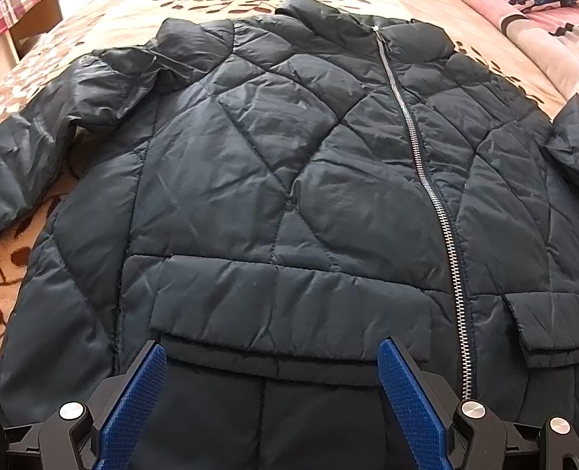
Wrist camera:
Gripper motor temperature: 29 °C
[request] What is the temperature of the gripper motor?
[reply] The gripper motor is at 29 °C.
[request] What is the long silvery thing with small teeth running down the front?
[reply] It is a metal zipper.
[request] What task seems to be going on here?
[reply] The robot seems to be getting ready to handle or fold a jacket that is laid out flat.
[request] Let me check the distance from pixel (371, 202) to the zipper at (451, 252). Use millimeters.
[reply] 68
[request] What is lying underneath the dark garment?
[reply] A tan patterned cloth is lying underneath it.
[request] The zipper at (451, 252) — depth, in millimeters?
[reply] 214
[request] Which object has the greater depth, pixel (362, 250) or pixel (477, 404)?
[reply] pixel (362, 250)
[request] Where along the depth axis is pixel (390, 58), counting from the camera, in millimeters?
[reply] 364
